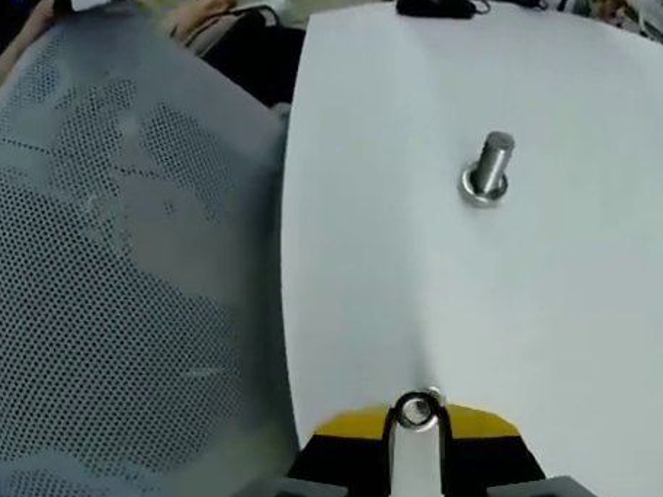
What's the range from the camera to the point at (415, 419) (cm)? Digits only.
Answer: 11.8
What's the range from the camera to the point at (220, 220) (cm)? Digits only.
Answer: 24.4
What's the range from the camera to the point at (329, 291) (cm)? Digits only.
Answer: 22.8
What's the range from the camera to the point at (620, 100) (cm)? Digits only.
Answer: 22.7
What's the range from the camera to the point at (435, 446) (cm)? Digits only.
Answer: 17.1
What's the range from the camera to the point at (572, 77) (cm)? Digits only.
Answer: 25.3
